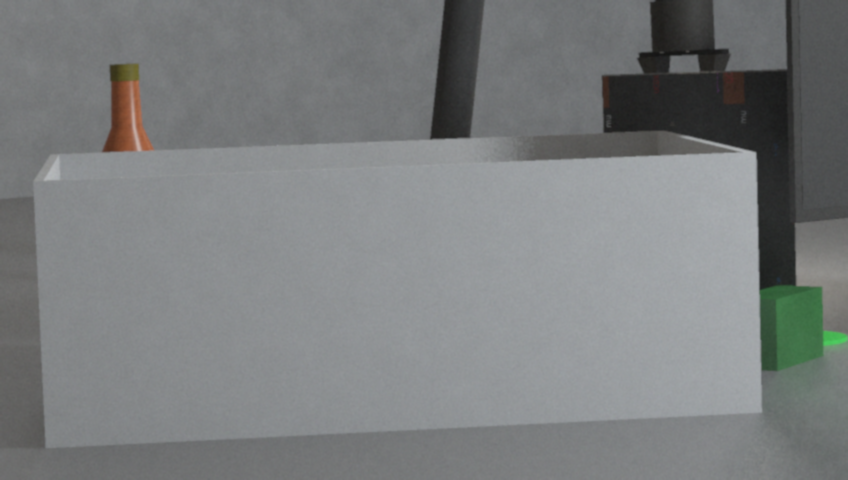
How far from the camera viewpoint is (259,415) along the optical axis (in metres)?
2.204

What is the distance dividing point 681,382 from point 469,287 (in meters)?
0.198

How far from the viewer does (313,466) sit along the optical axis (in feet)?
6.757

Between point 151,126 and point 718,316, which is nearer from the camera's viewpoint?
point 718,316

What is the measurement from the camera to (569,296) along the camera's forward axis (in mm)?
2222

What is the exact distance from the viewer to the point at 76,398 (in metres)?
2.187

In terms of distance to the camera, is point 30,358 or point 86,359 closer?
point 86,359

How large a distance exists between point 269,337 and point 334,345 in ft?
0.178

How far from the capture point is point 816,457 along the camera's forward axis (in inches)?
79.74

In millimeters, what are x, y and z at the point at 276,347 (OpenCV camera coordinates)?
(-122, 89, 2200)

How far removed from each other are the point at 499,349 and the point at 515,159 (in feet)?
1.379

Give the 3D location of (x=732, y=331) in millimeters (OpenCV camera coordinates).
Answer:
(260, 77, 2239)

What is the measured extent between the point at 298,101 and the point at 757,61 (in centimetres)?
120.0

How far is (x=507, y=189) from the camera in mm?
2209

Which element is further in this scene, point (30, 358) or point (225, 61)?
point (225, 61)

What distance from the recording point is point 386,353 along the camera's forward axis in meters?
2.210

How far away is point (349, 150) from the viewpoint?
258.6 centimetres

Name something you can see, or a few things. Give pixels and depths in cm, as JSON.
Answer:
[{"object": "block", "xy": [790, 326], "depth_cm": 250.9}]
